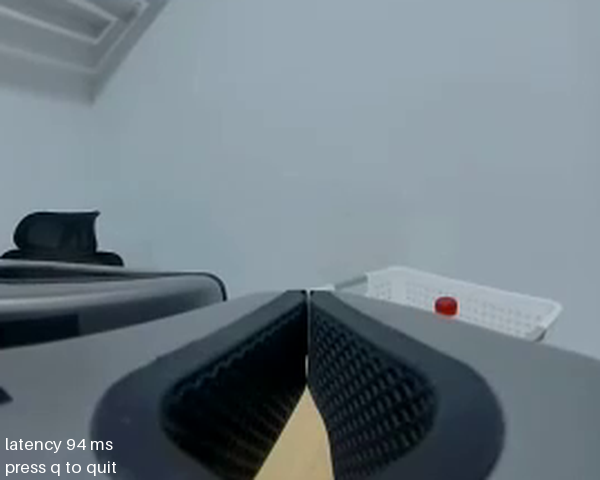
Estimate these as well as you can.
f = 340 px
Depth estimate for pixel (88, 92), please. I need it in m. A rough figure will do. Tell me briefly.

Depth: 1.5 meters.

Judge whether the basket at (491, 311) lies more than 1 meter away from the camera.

No.

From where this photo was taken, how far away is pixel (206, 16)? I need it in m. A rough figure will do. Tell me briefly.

1.2 meters from the camera.

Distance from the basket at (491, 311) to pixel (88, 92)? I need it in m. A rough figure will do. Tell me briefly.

1.9 meters or so.

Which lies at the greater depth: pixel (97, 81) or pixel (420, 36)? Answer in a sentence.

I'd go with pixel (97, 81).

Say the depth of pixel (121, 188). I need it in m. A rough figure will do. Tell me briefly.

Maybe 1.5 meters.

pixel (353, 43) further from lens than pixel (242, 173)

No.

